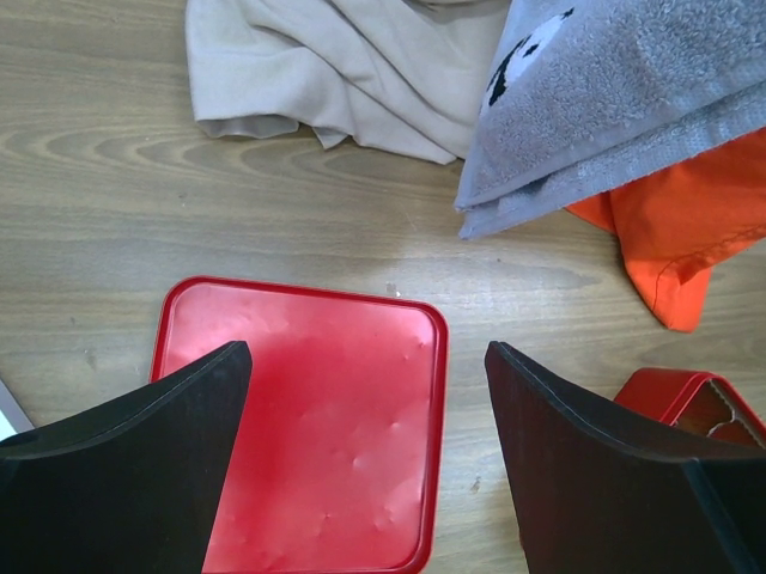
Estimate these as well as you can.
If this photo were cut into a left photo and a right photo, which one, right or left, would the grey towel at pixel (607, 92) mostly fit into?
right
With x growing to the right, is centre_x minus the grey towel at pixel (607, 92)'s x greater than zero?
no
